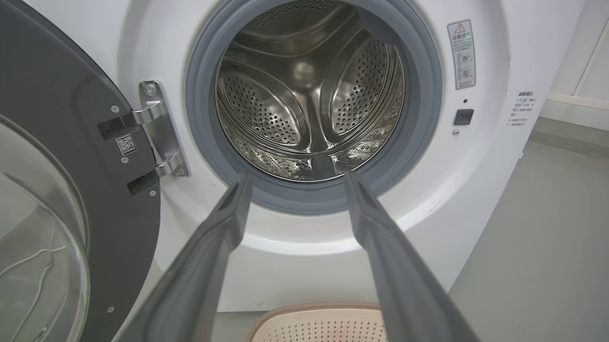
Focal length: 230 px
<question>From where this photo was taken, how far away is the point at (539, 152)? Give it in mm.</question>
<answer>1123</answer>
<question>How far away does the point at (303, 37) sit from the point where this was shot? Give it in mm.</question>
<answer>594</answer>
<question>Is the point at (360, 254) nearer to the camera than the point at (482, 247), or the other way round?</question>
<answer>point at (360, 254)</answer>
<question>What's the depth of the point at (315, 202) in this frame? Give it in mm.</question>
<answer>398</answer>
